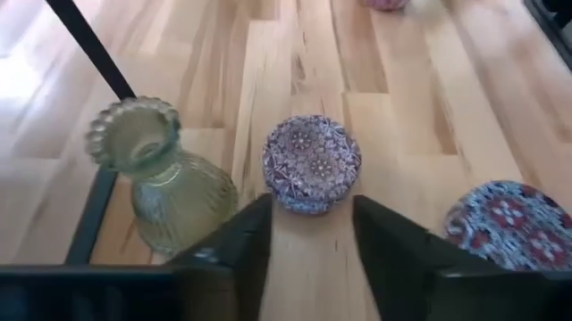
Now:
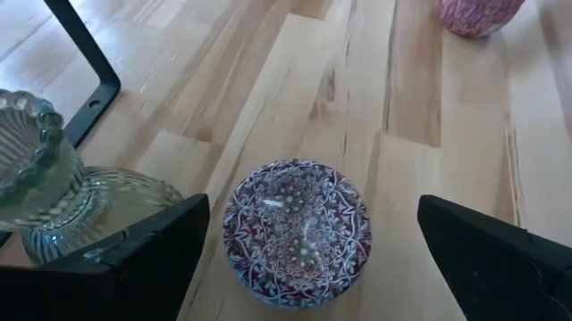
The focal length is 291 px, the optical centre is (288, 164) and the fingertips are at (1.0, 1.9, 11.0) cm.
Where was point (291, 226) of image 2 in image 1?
[308, 156]
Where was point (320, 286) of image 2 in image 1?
[338, 183]
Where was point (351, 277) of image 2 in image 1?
[355, 174]
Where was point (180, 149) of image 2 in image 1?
[204, 137]
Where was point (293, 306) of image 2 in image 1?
[325, 197]
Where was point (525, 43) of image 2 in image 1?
[430, 7]
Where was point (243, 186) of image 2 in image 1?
[269, 139]
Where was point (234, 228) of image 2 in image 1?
[273, 164]
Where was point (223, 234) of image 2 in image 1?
[266, 171]
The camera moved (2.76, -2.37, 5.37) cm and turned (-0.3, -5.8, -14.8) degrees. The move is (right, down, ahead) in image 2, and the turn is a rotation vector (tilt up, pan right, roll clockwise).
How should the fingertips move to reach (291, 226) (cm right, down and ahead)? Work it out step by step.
In image 1: (308, 156)
Lens distortion: small
Corrected for the turn = (308, 156) rotated by (0.3, 5.8, 14.8) degrees = (339, 164)
Disparity in y = 164 - 226 = -62 px
Pixels from centre = 164 - 164 = 0 px
Depth = (focal length * move down - pixels from centre * move ahead) / disparity = (291 * (-2.37) - 0 * 5.37) / (-62) = (-689.67 - 0) / (-62) = -689.67 / (-62) = 11.1 cm
Right of the camera = (x - centre x) * depth / focal length = (291 - 288) * 11.1 / 291 = 0.1 cm
Down from the camera = (y - centre y) * depth / focal length = (226 - 164) * 11.1 / 291 = 2.4 cm
From the fingertips = (right, down, depth) - fingertips = (0.1, 2.4, 11.1) - (1.0, 1.9, 11.0) = (-0.9, 0.5, 0.1) cm
Between the fingers? yes
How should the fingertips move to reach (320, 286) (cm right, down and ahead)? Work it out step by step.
In image 1: (338, 183)
Lens distortion: small
Corrected for the turn = (338, 183) rotated by (0.3, 5.8, 14.8) degrees = (362, 198)
Disparity in y = 198 - 286 = -88 px
Pixels from centre = 198 - 164 = 34 px
Depth = (focal length * move down - pixels from centre * move ahead) / disparity = (291 * (-2.37) - 34 * 5.37) / (-88) = (-689.67 - 182.58) / (-88) = -872.25 / (-88) = 9.9 cm
Right of the camera = (x - centre x) * depth / focal length = (320 - 288) * 9.9 / 291 = 1.1 cm
Down from the camera = (y - centre y) * depth / focal length = (286 - 164) * 9.9 / 291 = 4.2 cm
From the fingertips = (right, down, depth) - fingertips = (1.1, 4.2, 9.9) - (1.0, 1.9, 11.0) = (0.1, 2.3, -1.1) cm
Between the fingers? no
